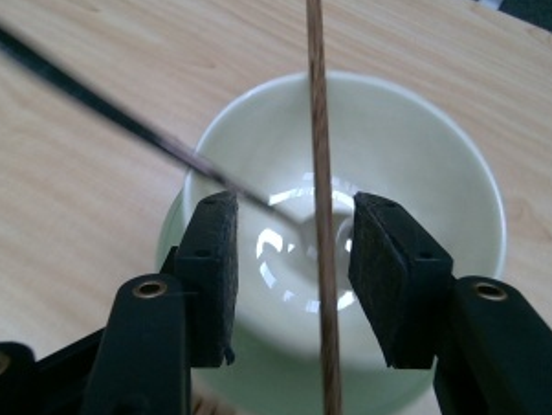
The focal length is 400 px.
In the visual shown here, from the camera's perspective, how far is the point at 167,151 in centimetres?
14.0

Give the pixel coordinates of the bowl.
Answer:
(426, 147)

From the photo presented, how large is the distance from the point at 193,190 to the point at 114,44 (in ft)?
0.585

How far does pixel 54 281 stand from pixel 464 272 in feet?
0.622

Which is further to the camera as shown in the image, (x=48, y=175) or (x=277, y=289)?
(x=48, y=175)

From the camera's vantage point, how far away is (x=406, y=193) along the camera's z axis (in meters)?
0.200

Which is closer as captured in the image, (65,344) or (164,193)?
(65,344)

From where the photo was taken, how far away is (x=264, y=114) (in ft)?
0.586

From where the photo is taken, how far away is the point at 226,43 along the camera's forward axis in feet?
0.916

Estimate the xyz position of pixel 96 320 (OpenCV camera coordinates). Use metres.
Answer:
(-0.087, 0.055, 0.189)

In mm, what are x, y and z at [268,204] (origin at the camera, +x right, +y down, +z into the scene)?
(-3, -1, 170)

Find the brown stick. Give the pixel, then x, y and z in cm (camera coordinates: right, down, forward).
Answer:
(321,131), at (1.8, -3.1, 16.3)

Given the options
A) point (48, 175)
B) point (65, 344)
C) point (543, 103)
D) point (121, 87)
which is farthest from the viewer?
point (543, 103)

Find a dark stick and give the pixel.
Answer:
(96, 98)

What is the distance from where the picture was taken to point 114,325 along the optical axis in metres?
0.061

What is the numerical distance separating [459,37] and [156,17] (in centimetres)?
22.4

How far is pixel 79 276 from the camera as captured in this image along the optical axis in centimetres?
19.8

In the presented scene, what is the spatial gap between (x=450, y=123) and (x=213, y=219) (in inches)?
4.96

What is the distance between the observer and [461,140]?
16.9cm

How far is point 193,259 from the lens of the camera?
74 mm
